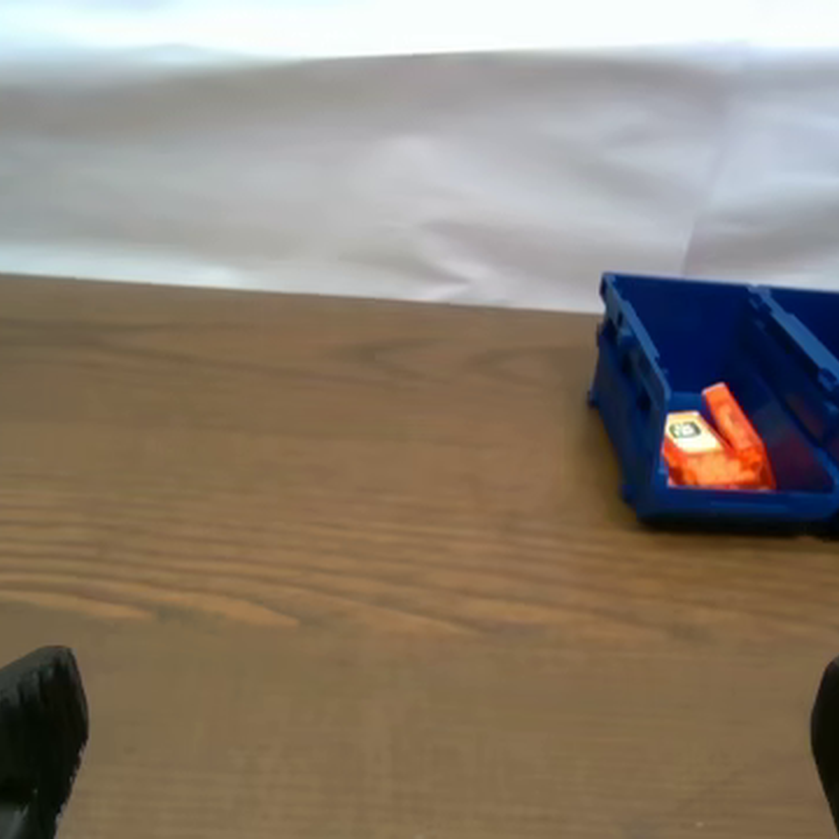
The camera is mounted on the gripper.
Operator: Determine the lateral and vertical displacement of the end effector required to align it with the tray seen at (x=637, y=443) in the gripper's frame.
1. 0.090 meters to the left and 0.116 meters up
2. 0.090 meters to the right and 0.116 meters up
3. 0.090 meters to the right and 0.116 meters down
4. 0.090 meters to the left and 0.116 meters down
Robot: 3
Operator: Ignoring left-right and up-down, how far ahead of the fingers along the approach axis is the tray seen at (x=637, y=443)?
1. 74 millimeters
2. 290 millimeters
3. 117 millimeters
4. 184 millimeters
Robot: 2
